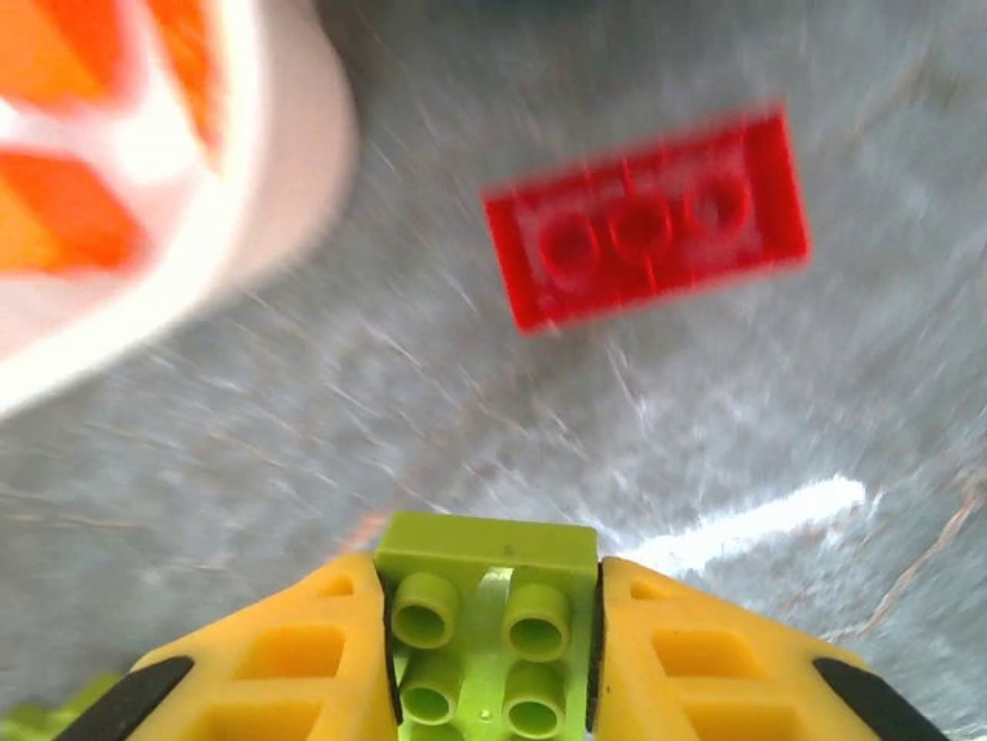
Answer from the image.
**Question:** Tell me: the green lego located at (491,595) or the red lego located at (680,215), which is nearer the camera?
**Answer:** The green lego.

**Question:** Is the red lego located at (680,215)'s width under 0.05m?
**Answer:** Yes.

